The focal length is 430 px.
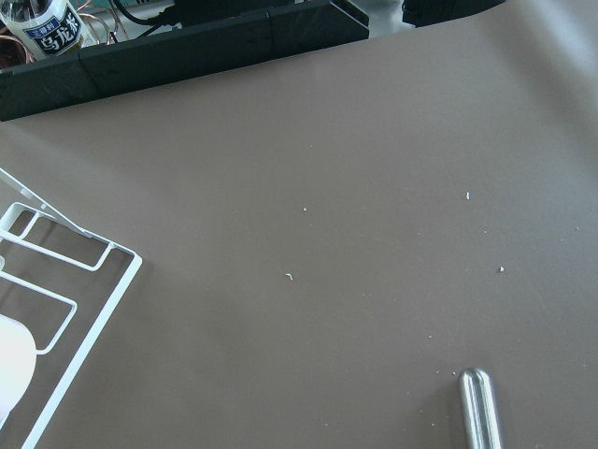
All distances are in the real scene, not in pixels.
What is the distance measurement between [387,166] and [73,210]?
0.957ft

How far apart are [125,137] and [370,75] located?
25.4 centimetres

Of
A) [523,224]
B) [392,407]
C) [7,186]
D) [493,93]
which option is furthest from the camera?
[493,93]

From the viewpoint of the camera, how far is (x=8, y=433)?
0.33 metres

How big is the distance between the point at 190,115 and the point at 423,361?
313 mm

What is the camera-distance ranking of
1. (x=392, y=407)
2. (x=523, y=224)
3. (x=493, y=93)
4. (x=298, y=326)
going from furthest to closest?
(x=493, y=93)
(x=523, y=224)
(x=298, y=326)
(x=392, y=407)

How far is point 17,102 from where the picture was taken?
424 millimetres

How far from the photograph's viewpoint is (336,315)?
35.3cm

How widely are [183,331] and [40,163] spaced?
0.22 meters

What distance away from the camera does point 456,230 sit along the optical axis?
1.241ft

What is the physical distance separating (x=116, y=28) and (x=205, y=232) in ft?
1.09

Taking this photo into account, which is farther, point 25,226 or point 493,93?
point 493,93

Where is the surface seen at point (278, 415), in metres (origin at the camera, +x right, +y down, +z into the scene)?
(-0.015, 0.141, 0.326)

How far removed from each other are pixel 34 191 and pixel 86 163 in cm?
5.3

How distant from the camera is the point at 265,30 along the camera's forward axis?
429 millimetres

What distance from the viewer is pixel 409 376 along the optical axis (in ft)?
1.09

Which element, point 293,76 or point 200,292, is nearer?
point 200,292

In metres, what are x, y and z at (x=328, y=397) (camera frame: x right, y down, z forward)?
(0.022, 0.129, 0.330)

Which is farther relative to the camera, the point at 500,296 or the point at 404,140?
the point at 404,140

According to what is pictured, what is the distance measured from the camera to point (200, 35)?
413 mm

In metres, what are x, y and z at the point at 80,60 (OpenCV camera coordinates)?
(-0.204, -0.155, 0.404)

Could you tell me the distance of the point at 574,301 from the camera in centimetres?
35.2

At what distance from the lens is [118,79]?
432 mm
